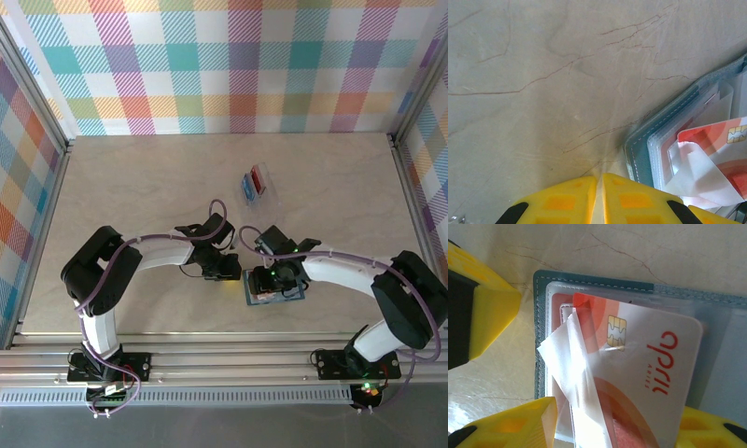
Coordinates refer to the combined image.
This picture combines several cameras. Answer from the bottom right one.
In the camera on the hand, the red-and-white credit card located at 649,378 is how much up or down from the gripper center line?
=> 1.4 inches up
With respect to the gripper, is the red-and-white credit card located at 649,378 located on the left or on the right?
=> right
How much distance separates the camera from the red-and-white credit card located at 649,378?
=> 2.3 inches
